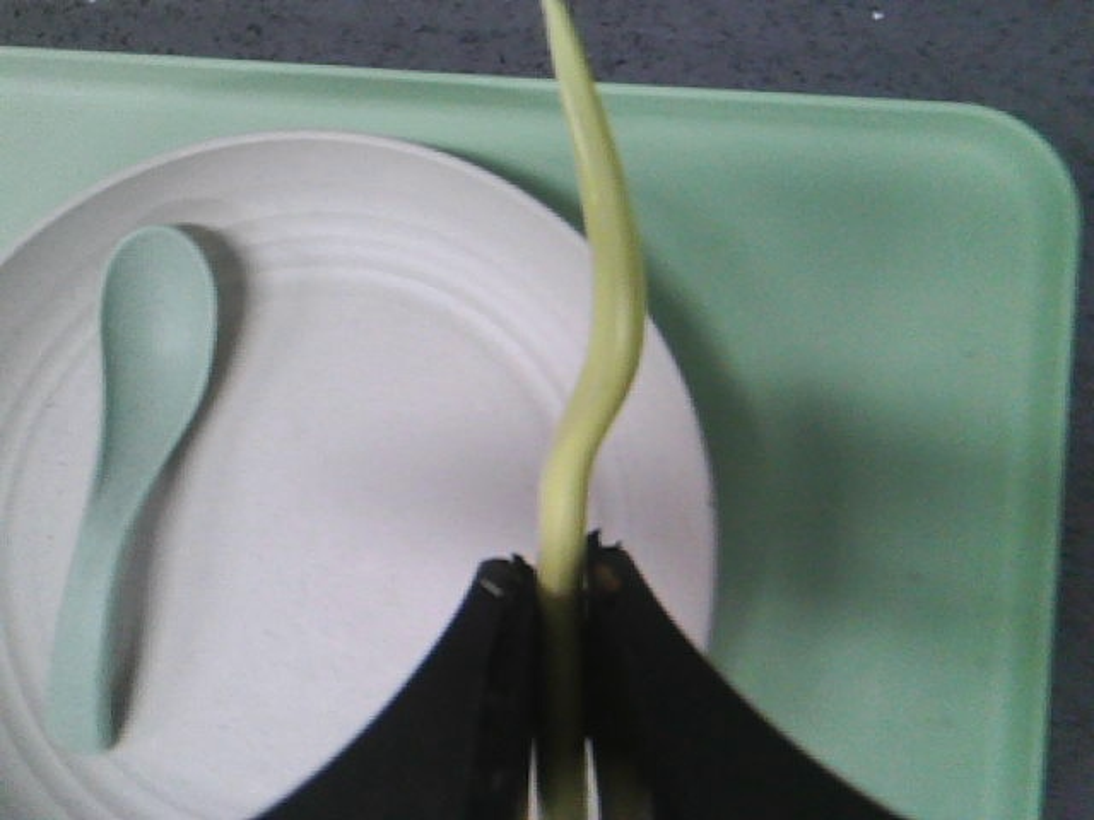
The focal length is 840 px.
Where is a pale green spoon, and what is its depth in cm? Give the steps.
Position in the image: (158, 320)
Edges: (97, 750), (171, 227)
Apparent span = sqrt((171 - 97)^2 + (750 - 227)^2) = 528 px
True span: about 14.4 cm
Depth = focal length * true span / apparent span = 840 * 14.4 / 528 = 22.9 cm
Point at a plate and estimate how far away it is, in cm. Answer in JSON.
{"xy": [404, 298], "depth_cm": 24.6}
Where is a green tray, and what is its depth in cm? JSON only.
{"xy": [864, 257], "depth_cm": 24.2}
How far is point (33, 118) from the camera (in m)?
0.256
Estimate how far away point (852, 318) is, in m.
0.241
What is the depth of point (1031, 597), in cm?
23.0
